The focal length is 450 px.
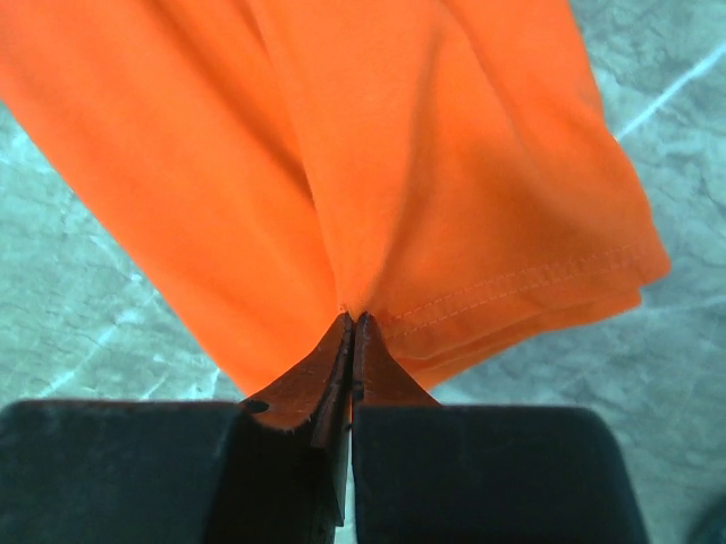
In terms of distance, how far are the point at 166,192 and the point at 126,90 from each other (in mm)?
37

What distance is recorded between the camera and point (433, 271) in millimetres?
172

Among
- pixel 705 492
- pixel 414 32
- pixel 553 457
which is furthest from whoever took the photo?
pixel 705 492

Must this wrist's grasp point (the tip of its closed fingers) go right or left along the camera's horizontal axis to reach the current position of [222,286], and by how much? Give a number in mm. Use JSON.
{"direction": "left", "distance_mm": 53}

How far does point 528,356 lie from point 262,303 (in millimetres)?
113

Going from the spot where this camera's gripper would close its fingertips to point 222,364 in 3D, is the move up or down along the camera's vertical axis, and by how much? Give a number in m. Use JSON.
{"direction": "down", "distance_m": 0.021}

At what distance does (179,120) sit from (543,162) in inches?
5.15

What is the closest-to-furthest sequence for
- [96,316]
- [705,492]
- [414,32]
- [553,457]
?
[553,457] → [414,32] → [96,316] → [705,492]

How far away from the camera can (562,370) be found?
0.629ft

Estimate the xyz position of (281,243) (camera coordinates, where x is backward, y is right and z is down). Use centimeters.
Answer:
(-16.9, -3.4, -1.0)

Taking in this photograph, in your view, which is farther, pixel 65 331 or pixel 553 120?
pixel 65 331

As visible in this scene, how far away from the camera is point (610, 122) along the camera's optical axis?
6.23 inches

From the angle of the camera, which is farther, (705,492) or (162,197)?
(705,492)

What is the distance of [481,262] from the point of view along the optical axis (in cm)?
17.2

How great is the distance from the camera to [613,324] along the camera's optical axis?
0.605ft

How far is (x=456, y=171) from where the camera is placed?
0.535 ft

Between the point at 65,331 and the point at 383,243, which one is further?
the point at 65,331

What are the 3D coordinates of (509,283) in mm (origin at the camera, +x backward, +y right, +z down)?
(-173, 53, 5)

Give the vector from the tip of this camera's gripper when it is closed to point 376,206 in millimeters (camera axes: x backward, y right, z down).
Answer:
(-12, 7, -41)

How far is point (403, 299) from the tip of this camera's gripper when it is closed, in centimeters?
3.0

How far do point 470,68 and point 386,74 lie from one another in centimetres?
2.9

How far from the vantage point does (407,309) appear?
0.173 m

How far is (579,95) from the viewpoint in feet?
0.496

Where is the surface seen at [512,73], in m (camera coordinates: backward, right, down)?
(-0.152, 0.048, -0.067)

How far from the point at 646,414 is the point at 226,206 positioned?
20.1 cm

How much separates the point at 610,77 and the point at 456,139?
5.7cm

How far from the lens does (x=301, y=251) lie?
0.171 metres
